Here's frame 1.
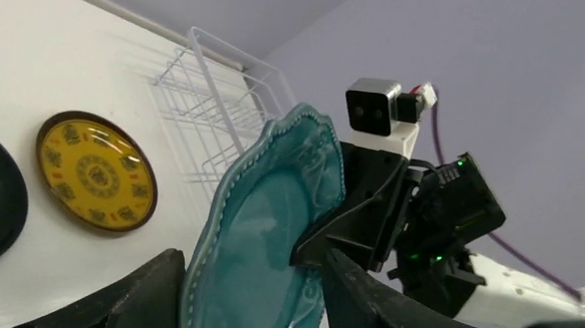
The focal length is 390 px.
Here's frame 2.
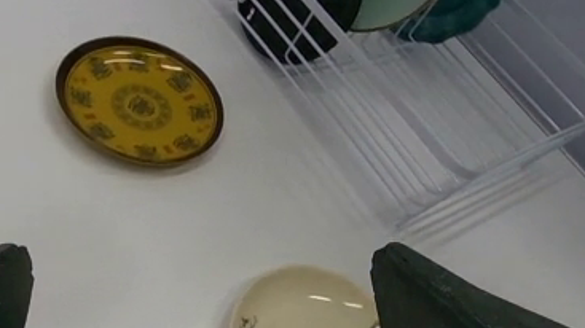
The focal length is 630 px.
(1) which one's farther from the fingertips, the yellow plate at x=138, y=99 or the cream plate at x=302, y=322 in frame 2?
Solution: The yellow plate.
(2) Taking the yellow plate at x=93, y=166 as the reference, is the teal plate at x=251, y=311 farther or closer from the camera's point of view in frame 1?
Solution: Closer.
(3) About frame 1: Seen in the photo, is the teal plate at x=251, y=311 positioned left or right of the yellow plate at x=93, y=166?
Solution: Right.
